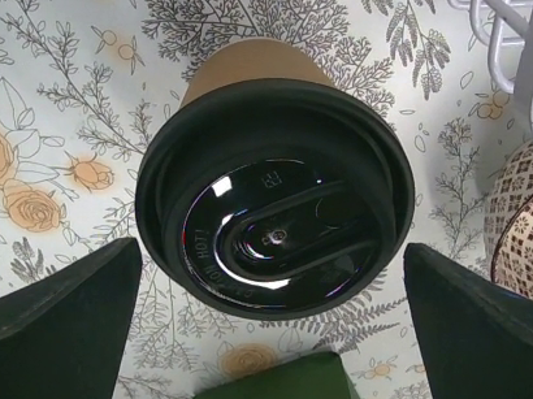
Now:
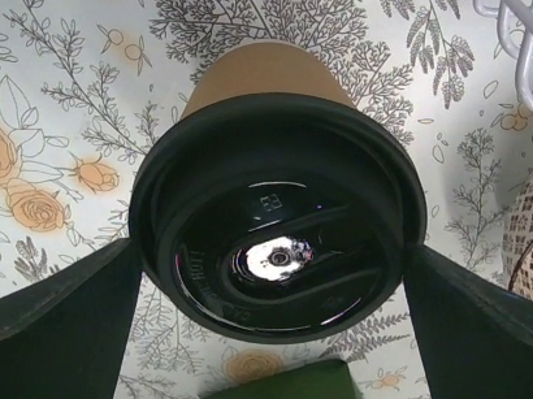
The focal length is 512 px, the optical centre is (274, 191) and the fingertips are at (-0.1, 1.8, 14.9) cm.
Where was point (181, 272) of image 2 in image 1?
[187, 251]
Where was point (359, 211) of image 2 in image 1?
[354, 184]
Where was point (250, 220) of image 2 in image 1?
[251, 197]
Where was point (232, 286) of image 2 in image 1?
[235, 263]
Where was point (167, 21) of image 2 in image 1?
[158, 21]
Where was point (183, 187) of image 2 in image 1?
[186, 167]
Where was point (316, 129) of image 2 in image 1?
[307, 110]
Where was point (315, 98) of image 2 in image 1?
[307, 82]
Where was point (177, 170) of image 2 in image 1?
[181, 154]
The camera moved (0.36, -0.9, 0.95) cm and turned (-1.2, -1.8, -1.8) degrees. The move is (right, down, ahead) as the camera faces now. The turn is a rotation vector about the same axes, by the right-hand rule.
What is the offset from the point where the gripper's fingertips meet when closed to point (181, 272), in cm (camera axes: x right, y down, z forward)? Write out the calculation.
Match in image 1: (187, 251)
Lens distortion: small
Corrected for the turn = (187, 251) rotated by (1.2, 1.8, 1.8) degrees = (202, 237)
Disparity in y = 237 - 272 = -35 px
Pixels from centre = 237 - 191 = 46 px
Depth = (focal length × move down - pixels from centre × move ahead) / disparity = (512 × (-0.9) - 46 × 0.95) / (-35) = (-460.8 - 43.7) / (-35) = -504.5 / (-35) = 14.4 cm
Right of the camera = (x - centre x) × depth / focal length = (181 - 274) × 14.4 / 512 = -2.6 cm
Down from the camera = (y - centre y) × depth / focal length = (272 - 191) × 14.4 / 512 = 2.3 cm
Offset = (right, down, depth) - fingertips = (-2.6, 2.3, 14.4) - (-0.1, 1.8, 14.9) = (-2.5, 0.5, -0.5) cm
Between the fingers? maybe
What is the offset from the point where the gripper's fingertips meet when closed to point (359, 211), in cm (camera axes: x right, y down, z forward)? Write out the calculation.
Match in image 1: (354, 184)
Lens distortion: small
Corrected for the turn = (354, 184) rotated by (1.2, 1.8, 1.8) degrees = (371, 176)
Disparity in y = 176 - 211 = -35 px
Pixels from centre = 176 - 191 = -15 px
Depth = (focal length × move down - pixels from centre × move ahead) / disparity = (512 × (-0.9) - (-15) × 0.95) / (-35) = (-460.8 - (-14.25)) / (-35) = -446.55 / (-35) = 12.8 cm
Right of the camera = (x - centre x) × depth / focal length = (359 - 274) × 12.8 / 512 = 2.1 cm
Down from the camera = (y - centre y) × depth / focal length = (211 - 191) × 12.8 / 512 = 0.5 cm
Offset = (right, down, depth) - fingertips = (2.1, 0.5, 12.8) - (-0.1, 1.8, 14.9) = (2.2, -1.3, -2.1) cm
Between the fingers? no
